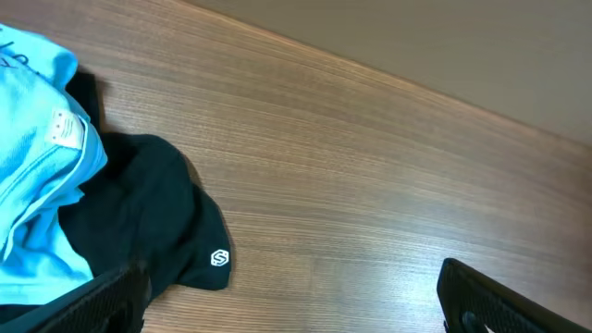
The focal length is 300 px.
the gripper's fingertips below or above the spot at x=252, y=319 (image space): Above
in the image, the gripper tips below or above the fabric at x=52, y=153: Below
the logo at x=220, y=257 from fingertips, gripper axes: 78 millimeters to the left, 148 millimeters down and 166 millimeters forward
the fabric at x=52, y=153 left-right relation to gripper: Left
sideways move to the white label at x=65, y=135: 175 millimeters to the left
